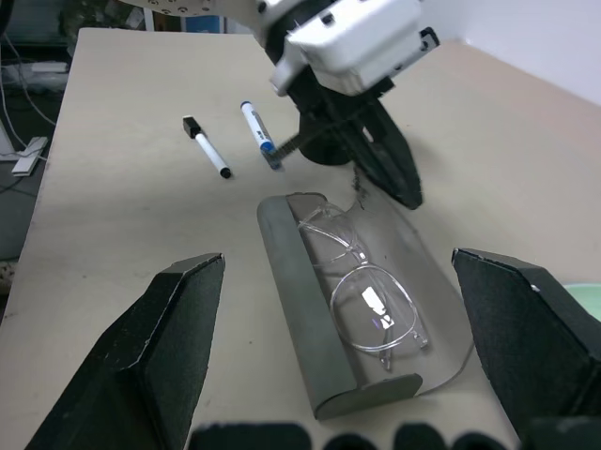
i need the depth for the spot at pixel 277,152 28.2 centimetres
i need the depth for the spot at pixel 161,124 36.6 centimetres
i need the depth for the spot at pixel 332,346 17.7 centimetres
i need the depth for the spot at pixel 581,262 28.1 centimetres
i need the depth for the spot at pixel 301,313 19.3 centimetres
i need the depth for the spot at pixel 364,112 22.1 centimetres
